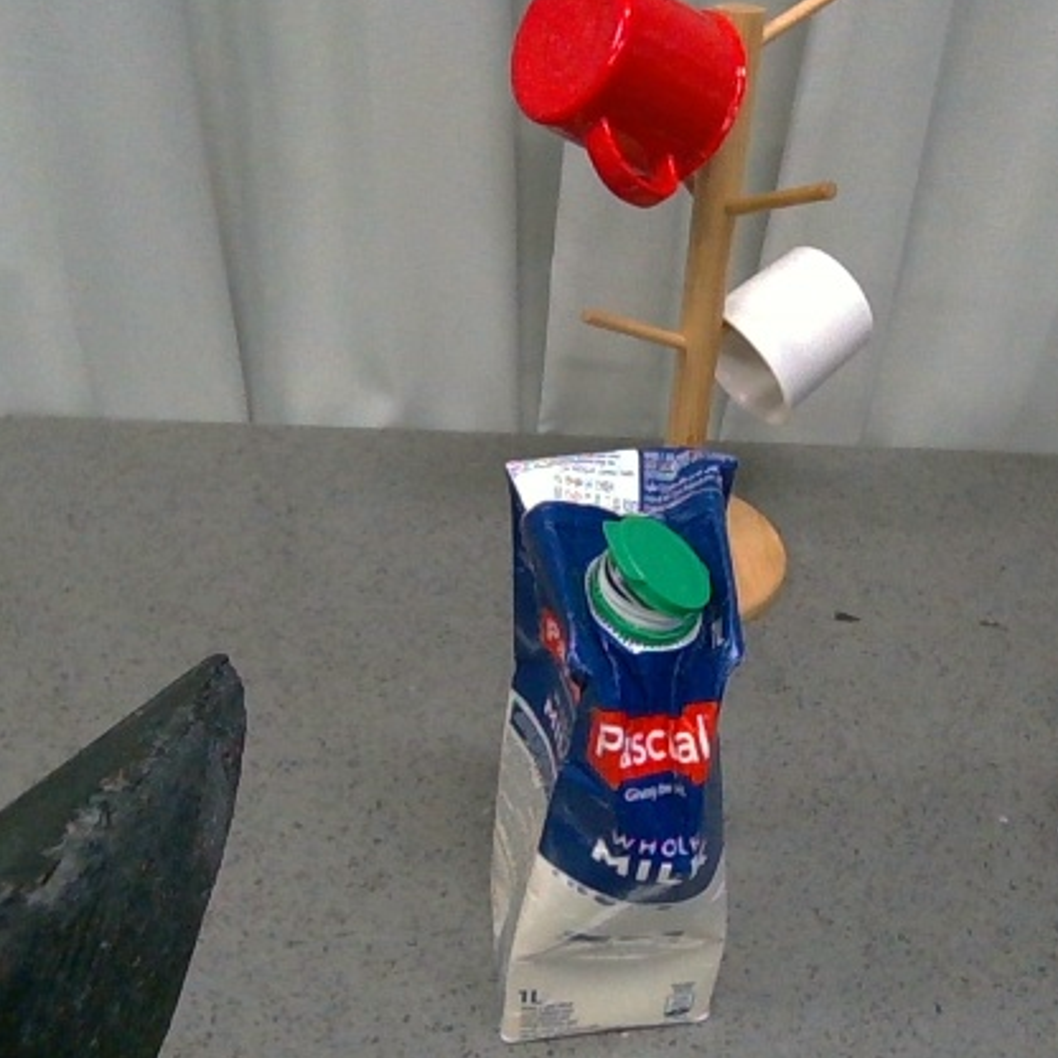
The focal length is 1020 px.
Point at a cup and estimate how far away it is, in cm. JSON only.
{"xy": [632, 72], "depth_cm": 38.1}
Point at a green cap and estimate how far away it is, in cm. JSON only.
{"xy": [665, 576], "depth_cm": 25.3}
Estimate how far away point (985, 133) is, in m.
0.596
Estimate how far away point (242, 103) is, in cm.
58.3
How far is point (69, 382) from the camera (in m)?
0.673
